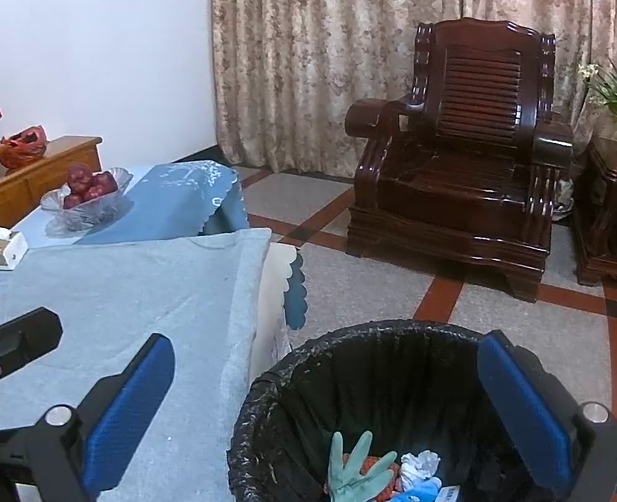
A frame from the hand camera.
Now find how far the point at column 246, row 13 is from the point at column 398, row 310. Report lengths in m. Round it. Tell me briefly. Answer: About 2.2 meters, straight-line.
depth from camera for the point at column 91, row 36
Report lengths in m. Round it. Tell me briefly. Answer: 1.6 meters or so.
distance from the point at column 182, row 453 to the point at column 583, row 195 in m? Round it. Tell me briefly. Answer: Best guess: 2.0 meters.
